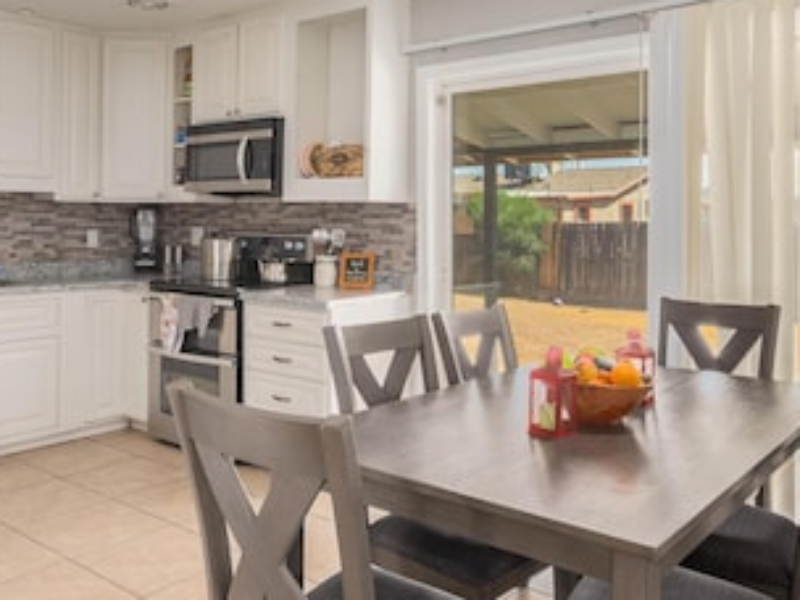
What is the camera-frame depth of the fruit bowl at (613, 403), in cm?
188.9
